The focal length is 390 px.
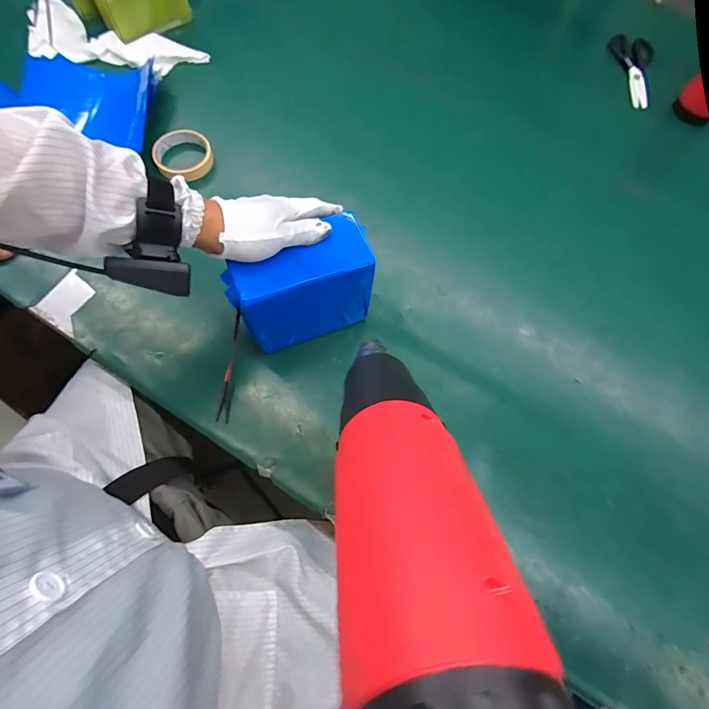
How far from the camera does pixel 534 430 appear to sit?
48.5 centimetres

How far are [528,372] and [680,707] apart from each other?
0.361m

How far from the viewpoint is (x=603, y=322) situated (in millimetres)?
542

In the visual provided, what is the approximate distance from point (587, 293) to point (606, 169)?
0.863 ft

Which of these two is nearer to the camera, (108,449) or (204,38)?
(108,449)

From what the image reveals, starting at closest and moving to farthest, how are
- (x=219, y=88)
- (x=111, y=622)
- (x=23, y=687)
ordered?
(x=23, y=687) → (x=111, y=622) → (x=219, y=88)

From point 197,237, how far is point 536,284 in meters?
0.460

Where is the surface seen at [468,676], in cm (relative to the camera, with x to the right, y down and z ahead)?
(3.1, 8.8, 10.6)

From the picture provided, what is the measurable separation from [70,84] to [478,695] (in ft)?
3.067

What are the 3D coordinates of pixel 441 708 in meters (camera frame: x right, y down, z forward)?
(0.023, 0.093, 0.102)

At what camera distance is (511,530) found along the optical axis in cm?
44.1

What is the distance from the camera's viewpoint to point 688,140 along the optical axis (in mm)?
684

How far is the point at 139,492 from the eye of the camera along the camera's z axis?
42.7 centimetres

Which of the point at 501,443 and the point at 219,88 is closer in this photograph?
the point at 501,443

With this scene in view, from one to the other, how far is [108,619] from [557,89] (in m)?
0.961

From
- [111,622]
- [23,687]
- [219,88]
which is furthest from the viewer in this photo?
[219,88]

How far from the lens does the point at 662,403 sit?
499 mm

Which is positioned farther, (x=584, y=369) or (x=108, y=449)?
(x=584, y=369)

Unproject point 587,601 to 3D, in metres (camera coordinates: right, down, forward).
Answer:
(0.249, 0.264, 0.415)

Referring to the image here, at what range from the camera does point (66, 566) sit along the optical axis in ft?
0.809

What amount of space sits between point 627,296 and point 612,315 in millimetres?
38

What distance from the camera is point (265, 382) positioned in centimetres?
49.4

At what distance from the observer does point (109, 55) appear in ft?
2.203
